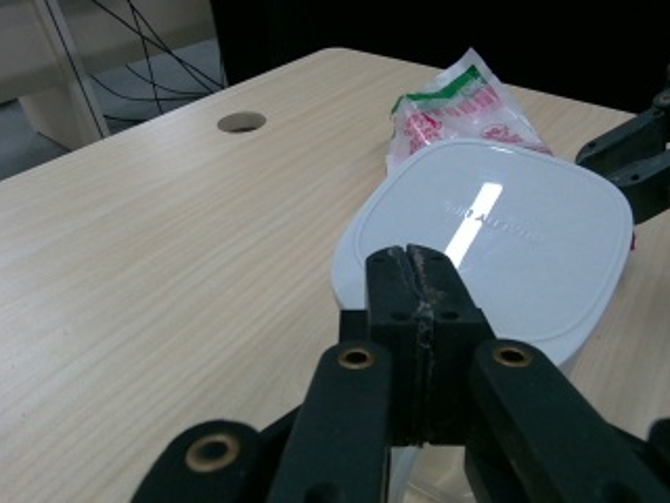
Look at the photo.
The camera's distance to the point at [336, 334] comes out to 25.6 centimetres.
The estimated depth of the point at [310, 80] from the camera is 55.5 centimetres.
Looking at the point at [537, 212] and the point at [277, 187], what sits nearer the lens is the point at [537, 212].
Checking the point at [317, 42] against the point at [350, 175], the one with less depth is the point at [350, 175].
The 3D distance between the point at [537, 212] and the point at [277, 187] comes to 27.0 centimetres.
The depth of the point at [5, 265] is 31.3 centimetres.
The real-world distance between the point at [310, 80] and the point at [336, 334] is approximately 39.3 centimetres.
